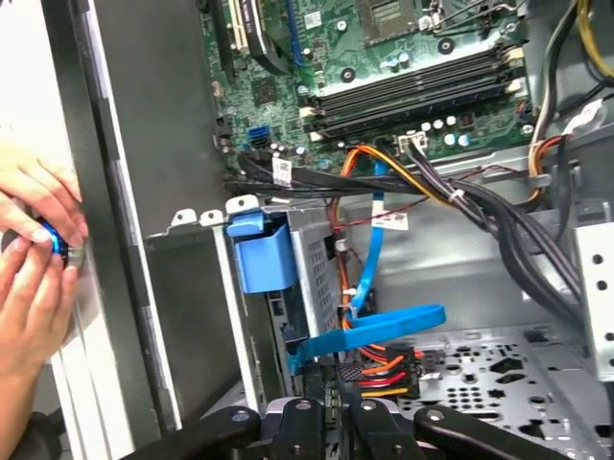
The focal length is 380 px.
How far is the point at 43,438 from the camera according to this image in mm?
544

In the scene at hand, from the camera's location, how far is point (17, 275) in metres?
0.367

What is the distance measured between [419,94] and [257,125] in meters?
0.135

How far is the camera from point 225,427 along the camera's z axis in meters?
0.102

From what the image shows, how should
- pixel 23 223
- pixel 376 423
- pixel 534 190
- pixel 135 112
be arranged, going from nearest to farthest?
pixel 376 423 → pixel 135 112 → pixel 534 190 → pixel 23 223

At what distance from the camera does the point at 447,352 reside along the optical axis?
0.296 meters

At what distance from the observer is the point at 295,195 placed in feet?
0.864

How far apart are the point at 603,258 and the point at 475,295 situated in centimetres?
17.2

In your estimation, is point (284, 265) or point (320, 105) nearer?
point (284, 265)

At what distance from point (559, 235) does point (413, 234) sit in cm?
12.1

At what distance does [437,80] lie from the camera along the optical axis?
0.276 metres

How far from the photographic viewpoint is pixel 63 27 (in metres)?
0.187

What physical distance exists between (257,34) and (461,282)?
9.46 inches

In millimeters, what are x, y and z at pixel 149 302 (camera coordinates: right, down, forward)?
(-80, 35, 196)

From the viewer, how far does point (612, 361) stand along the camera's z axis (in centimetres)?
14.3

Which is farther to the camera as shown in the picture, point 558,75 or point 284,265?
point 558,75

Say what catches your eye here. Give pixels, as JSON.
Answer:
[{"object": "flat blue disk wire", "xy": [374, 330]}]

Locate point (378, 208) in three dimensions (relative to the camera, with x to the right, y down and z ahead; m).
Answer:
(0.051, -0.018, 0.262)
